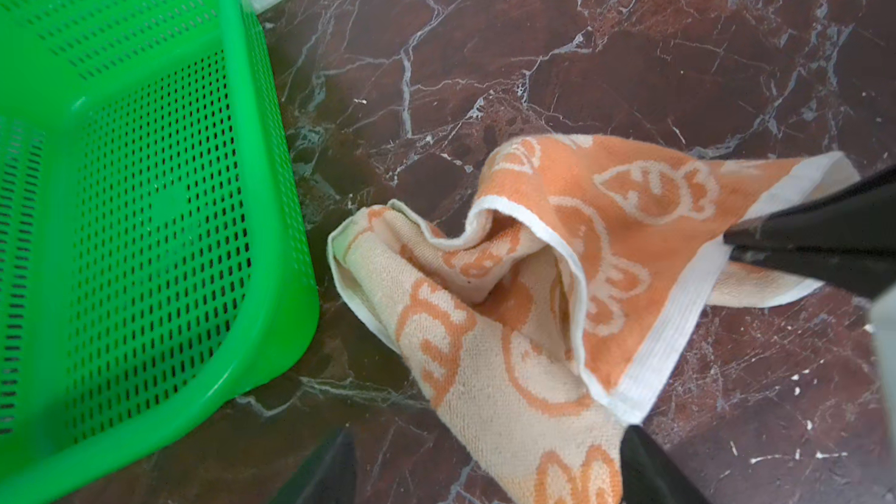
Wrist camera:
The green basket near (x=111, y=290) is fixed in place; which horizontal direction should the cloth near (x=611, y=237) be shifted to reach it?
left
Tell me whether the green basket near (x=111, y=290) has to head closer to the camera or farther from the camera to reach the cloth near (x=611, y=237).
closer
